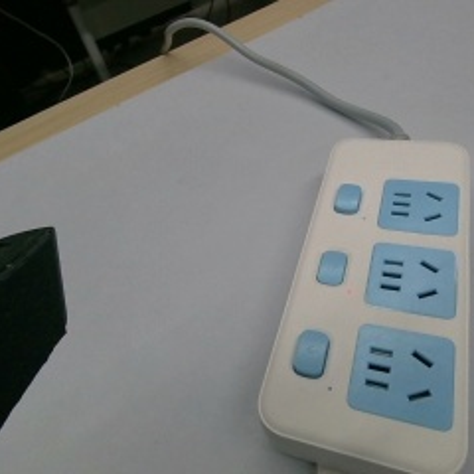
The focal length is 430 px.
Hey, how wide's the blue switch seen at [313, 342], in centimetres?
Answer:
The blue switch seen at [313, 342] is approximately 1.3 cm in width.
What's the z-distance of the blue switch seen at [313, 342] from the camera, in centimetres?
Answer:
Looking through the camera, the blue switch seen at [313, 342] is about 16.7 cm away.
